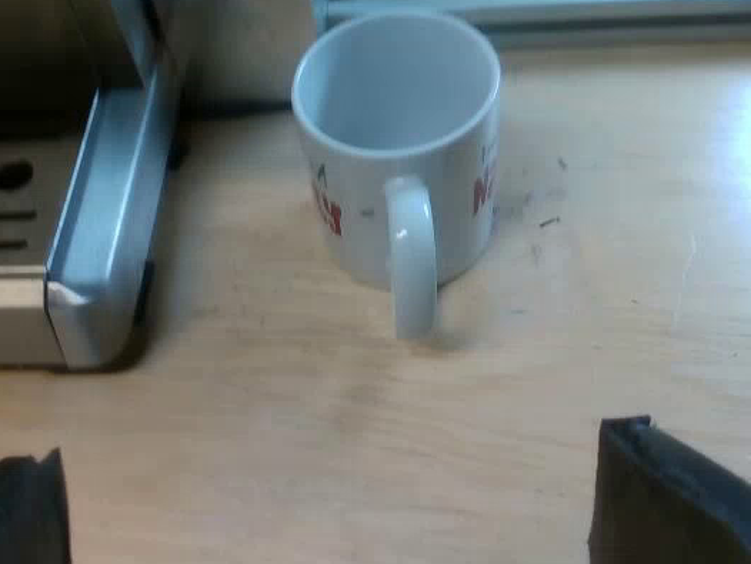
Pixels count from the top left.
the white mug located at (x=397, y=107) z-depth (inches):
16
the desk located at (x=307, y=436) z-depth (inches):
15
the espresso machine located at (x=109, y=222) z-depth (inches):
15
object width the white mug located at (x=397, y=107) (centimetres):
8
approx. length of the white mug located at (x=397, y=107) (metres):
0.12
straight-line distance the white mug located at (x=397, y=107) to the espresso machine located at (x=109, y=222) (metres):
0.14
